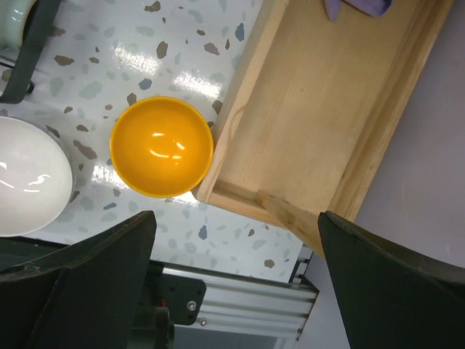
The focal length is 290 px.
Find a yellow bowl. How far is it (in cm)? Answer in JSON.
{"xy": [160, 141], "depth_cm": 34.3}
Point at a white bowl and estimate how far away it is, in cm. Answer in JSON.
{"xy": [36, 174], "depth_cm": 33.3}
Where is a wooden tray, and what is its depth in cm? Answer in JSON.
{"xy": [320, 90], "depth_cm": 41.2}
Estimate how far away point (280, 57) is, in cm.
38.3
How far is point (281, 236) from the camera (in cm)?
45.2
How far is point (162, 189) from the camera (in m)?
0.330
